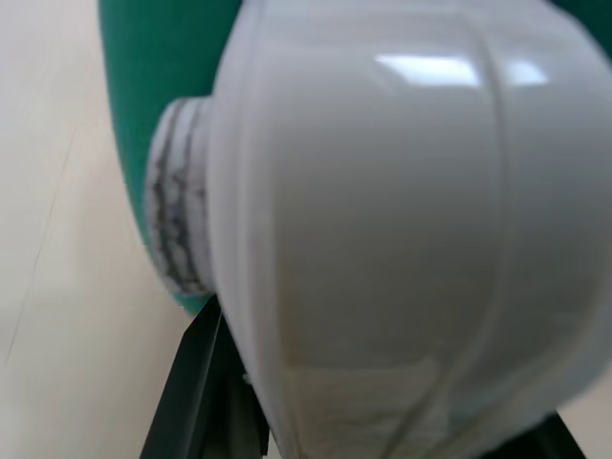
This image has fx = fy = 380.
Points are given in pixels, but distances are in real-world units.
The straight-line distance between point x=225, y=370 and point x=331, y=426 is 2.0 cm.
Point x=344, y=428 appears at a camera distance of 6.2 cm.
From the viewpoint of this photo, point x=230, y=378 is 6.1 cm away.
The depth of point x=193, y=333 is 6.6 cm.
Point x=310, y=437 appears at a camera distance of 6.3 cm.
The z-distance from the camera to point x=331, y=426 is 6.2 cm.
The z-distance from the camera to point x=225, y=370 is 6.0 cm.
